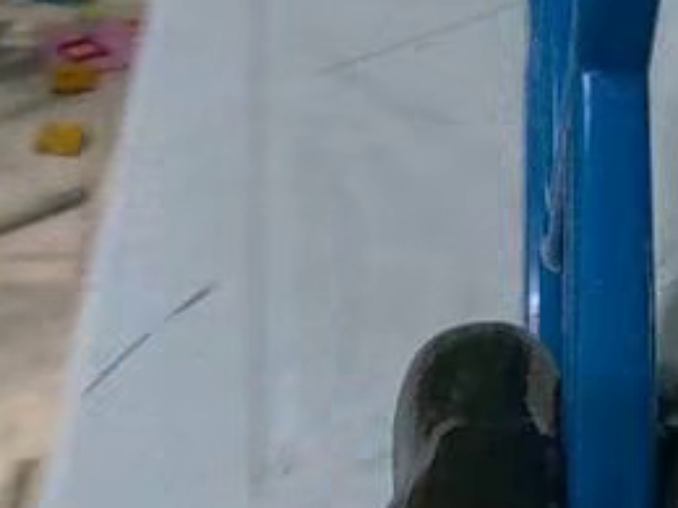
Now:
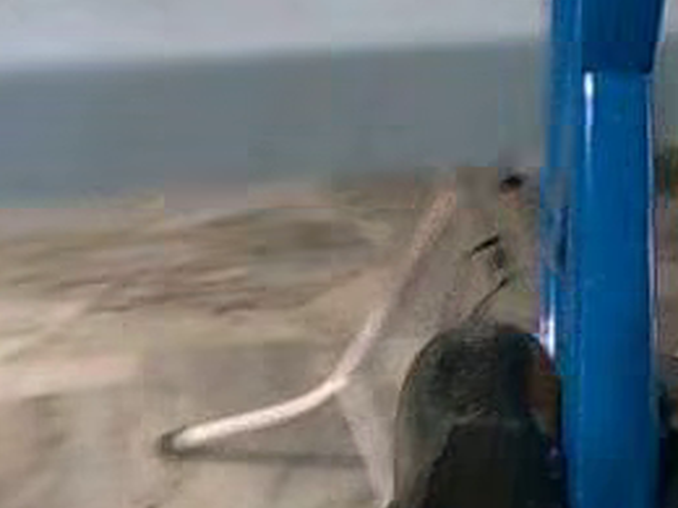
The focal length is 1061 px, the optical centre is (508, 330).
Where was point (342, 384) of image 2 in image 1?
hidden
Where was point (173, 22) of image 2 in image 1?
hidden
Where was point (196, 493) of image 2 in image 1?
out of view
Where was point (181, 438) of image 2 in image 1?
out of view
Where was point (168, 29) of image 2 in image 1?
out of view
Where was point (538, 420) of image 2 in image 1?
on the gripper
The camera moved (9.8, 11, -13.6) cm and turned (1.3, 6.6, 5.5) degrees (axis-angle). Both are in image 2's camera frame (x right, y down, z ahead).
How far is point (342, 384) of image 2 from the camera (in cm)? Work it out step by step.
Match in image 1: hidden, so can't triangulate
Estimated depth ≈ 109.6 cm
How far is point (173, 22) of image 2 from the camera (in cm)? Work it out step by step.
Match in image 1: hidden, so can't triangulate
Estimated depth ≈ 29.3 cm
